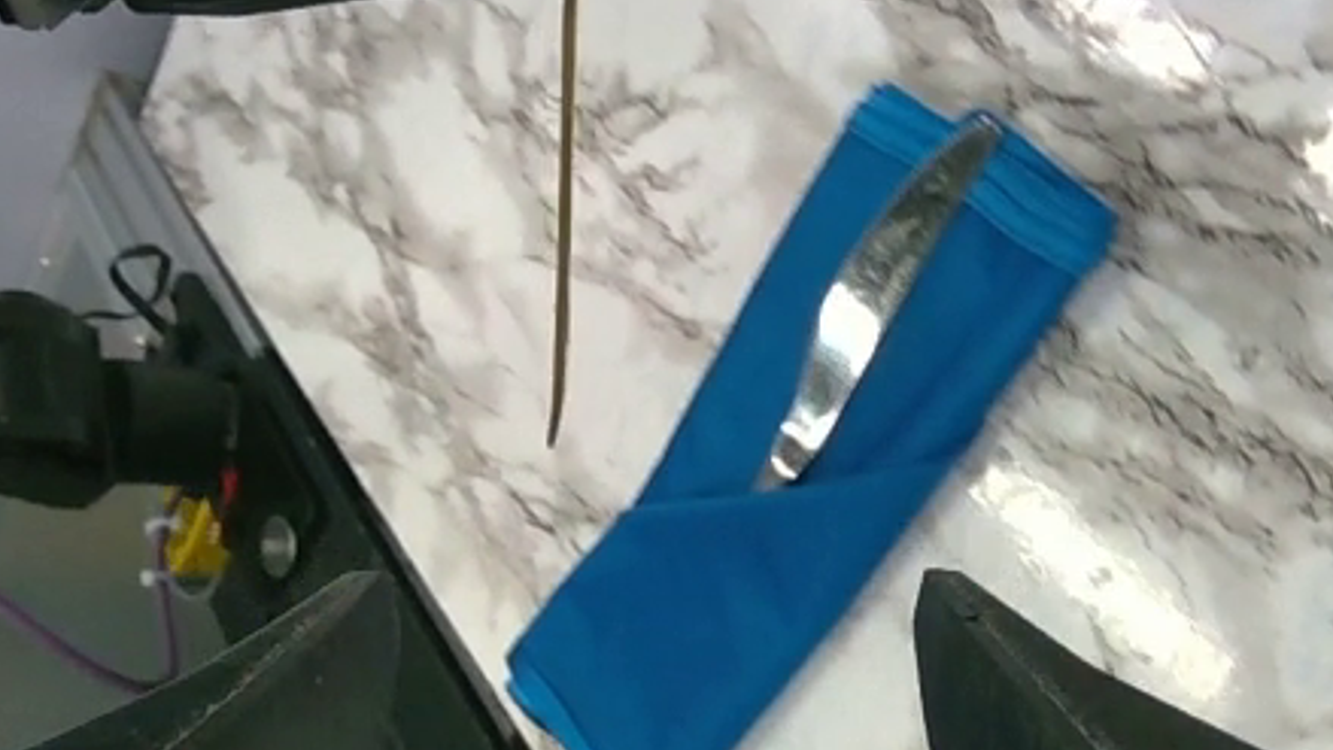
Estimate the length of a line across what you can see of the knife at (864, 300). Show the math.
Real size ≈ 12.8 cm
Edge pixels: (757, 485), (972, 115)
Apparent size = √((972 − 757)² + (485 − 115)²) = 428 px
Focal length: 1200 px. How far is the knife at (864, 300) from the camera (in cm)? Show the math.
Distance = focal length × real size / apparent size = 1200 × 12.8 / 428 = 35.9 cm
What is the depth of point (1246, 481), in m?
0.292
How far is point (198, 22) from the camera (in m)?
0.676
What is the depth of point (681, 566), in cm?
38.5
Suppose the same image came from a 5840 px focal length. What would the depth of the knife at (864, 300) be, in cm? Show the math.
Distance = focal length × real size / apparent size = 5840 × 12.8 / 428 = 174.7 cm
